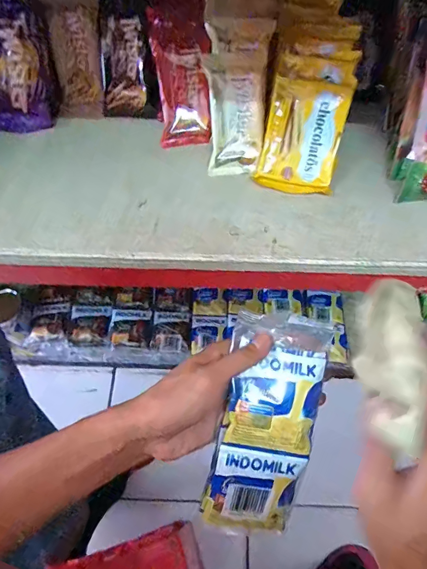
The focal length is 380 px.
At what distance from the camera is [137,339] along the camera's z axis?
0.74 meters

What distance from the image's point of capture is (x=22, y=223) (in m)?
0.47

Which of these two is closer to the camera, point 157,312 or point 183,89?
point 183,89

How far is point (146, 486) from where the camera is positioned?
0.73m

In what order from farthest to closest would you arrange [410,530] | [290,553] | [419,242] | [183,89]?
1. [290,553]
2. [183,89]
3. [419,242]
4. [410,530]

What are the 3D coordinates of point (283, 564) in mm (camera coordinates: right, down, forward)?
(178, 709, 961)

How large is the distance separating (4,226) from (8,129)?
0.494 feet

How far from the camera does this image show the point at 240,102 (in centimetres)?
46.6

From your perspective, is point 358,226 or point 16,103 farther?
point 16,103

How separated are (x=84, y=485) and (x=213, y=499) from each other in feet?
0.37

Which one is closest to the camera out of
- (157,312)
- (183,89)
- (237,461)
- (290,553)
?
(237,461)

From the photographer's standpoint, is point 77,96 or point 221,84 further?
point 77,96

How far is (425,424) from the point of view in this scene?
23.3 centimetres

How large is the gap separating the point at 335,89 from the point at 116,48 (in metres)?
0.29

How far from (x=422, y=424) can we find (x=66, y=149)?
0.53 metres

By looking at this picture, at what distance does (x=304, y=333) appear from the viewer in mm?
335

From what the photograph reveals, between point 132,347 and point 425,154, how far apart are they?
0.57 metres

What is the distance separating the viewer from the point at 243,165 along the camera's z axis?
496mm

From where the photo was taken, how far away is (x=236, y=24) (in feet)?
1.49

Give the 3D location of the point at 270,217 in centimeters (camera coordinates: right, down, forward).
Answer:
(7.0, -8.2, 46.4)

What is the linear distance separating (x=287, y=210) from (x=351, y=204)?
3.12 inches

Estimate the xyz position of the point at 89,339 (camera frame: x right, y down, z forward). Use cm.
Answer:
(-23.9, 10.6, 73.1)

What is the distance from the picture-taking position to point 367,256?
0.43m
